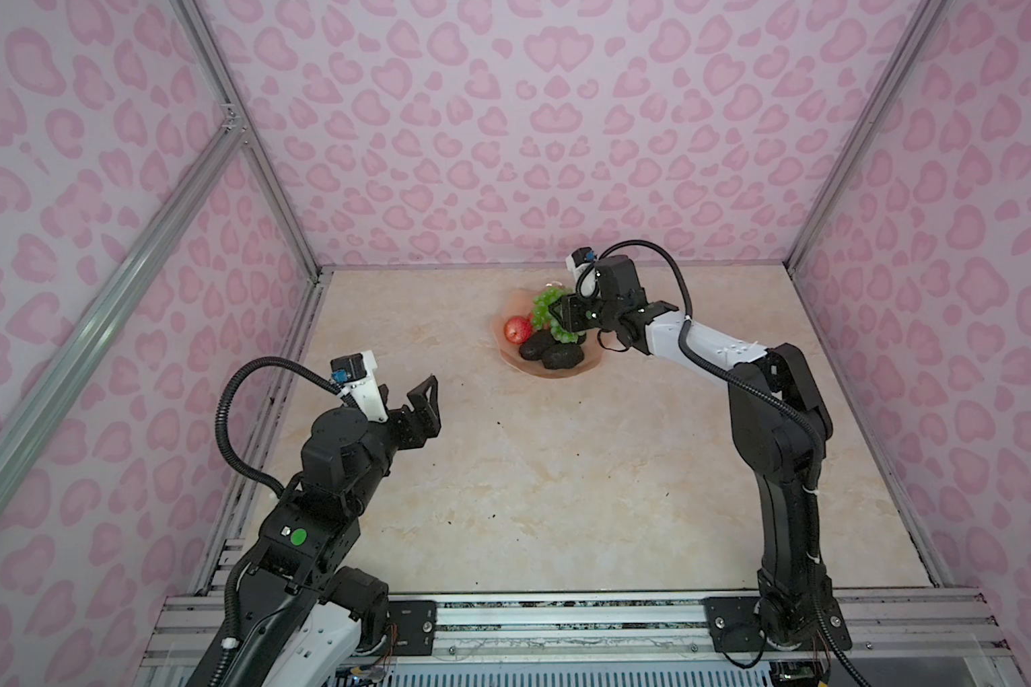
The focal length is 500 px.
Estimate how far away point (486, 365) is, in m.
1.05
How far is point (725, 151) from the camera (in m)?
1.04
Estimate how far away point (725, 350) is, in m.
0.62
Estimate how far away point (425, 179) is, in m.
1.09
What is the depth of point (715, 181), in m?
1.09
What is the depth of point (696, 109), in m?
0.97
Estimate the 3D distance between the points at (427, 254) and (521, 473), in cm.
59.8
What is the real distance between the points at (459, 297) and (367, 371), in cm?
57.2
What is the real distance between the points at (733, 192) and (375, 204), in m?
0.80
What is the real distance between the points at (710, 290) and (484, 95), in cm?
67.6
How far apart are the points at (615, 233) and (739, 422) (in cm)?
69.3
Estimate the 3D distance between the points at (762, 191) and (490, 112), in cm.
61.9
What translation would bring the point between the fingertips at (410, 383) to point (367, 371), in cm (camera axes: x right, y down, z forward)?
-2.7, -3.2, -10.7
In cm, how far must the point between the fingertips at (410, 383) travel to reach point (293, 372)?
20.1
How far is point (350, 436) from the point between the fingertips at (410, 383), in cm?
21.4
